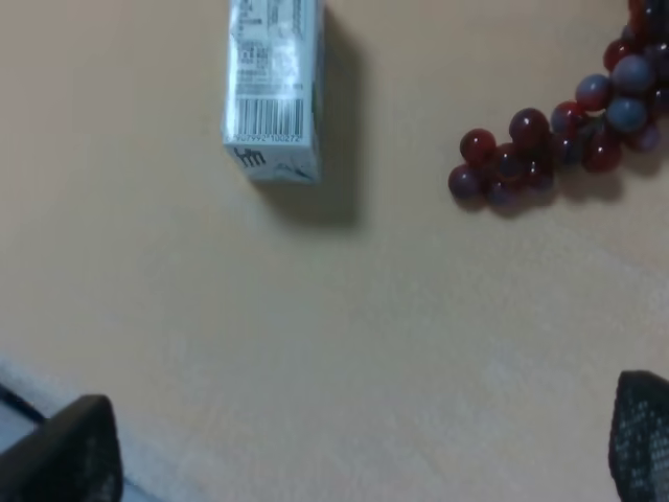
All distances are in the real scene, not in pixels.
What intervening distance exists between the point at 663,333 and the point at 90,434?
12.28 inches

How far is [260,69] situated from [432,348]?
16.5cm

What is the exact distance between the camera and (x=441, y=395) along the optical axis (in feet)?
1.07

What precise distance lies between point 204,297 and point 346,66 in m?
0.15

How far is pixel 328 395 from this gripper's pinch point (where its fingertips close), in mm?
213

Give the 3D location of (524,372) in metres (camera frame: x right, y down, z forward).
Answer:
(0.100, 0.062, 0.329)

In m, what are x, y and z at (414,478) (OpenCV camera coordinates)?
(0.042, 0.113, 0.321)

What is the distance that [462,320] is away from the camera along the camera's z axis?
334mm

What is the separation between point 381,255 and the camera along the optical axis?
34.0cm

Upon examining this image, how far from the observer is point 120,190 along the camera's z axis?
1.138 ft

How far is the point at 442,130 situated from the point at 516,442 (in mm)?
171

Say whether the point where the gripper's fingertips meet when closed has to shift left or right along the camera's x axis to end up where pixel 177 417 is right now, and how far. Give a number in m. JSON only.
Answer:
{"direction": "left", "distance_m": 0.085}

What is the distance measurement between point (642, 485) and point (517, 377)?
0.22 meters

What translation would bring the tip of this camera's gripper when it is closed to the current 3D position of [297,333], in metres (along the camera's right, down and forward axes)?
(-0.023, 0.011, 0.214)

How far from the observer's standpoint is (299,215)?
0.34 metres

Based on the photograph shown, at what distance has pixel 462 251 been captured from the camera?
34.0cm

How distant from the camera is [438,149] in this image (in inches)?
13.77

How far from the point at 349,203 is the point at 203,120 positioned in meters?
0.09

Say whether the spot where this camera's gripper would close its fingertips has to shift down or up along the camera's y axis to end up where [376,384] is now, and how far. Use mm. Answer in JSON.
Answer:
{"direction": "down", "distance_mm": 37}

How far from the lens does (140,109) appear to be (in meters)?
0.35

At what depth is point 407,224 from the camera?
0.34 meters

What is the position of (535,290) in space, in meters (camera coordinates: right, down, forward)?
(0.108, 0.019, 0.337)
